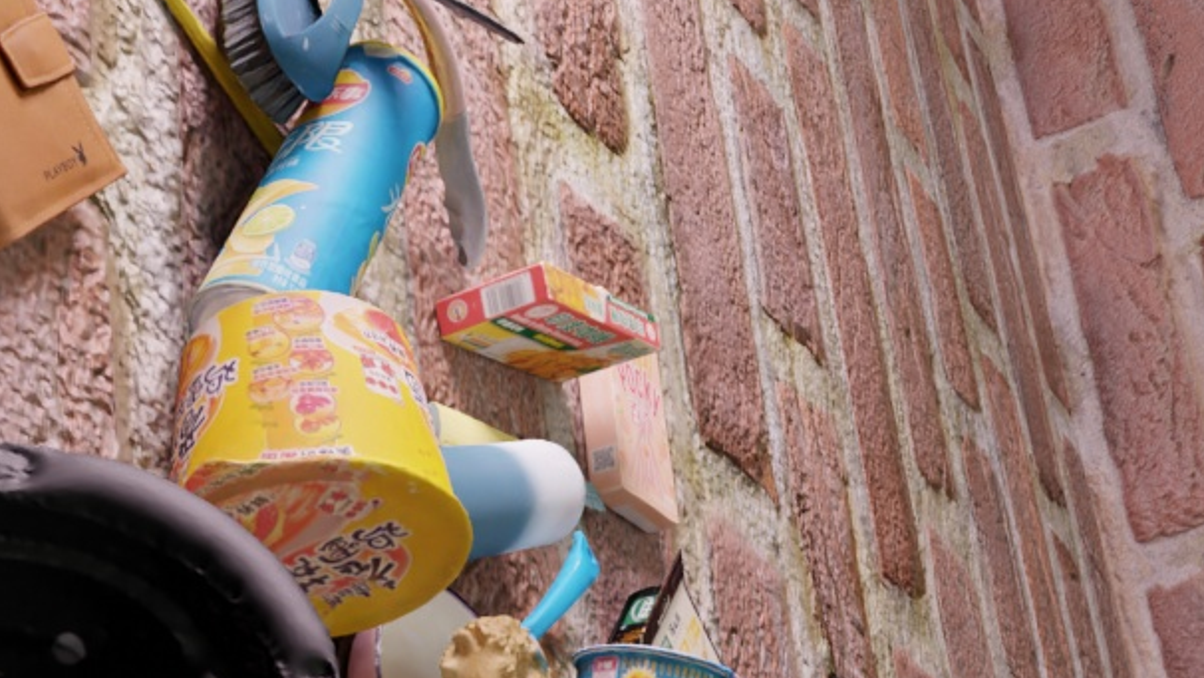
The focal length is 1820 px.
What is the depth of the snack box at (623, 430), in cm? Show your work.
Edges: (623, 361), (647, 532)
True size parallel to the image plane ≈ 12.0 cm
Size in the image = √((647 - 623)² + (532 - 361)²) = 173 px
Distance = focal length × true size / size in the image = 1820 × 12.0 / 173 = 126.2 cm
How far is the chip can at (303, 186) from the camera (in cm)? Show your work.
Edges: (356, 43), (192, 328)
True size parallel to the image plane ≈ 16.6 cm
Size in the image = √((356 - 192)² + (328 - 43)²) = 329 px
Distance = focal length × true size / size in the image = 1820 × 16.6 / 329 = 91.8 cm
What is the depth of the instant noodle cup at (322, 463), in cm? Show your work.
Edges: (249, 296), (364, 631)
True size parallel to the image plane ≈ 15.8 cm
Size in the image = √((364 - 249)² + (631 - 296)²) = 354 px
Distance = focal length × true size / size in the image = 1820 × 15.8 / 354 = 81.2 cm
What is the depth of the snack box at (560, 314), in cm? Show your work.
Edges: (462, 290), (645, 355)
True size parallel to the image plane ≈ 12.1 cm
Size in the image = √((645 - 462)² + (355 - 290)²) = 194 px
Distance = focal length × true size / size in the image = 1820 × 12.1 / 194 = 113.5 cm
